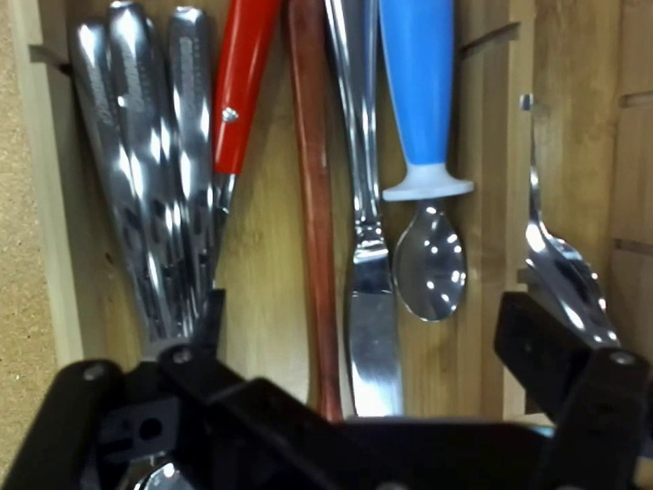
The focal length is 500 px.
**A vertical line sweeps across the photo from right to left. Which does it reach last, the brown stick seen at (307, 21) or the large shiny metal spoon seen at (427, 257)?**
The brown stick

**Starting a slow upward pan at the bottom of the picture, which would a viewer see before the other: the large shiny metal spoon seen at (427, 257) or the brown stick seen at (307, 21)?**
The large shiny metal spoon

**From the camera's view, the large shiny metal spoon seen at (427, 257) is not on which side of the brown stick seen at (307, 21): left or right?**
Left

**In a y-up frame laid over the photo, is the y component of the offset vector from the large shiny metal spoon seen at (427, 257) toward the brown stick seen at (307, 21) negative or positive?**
Positive

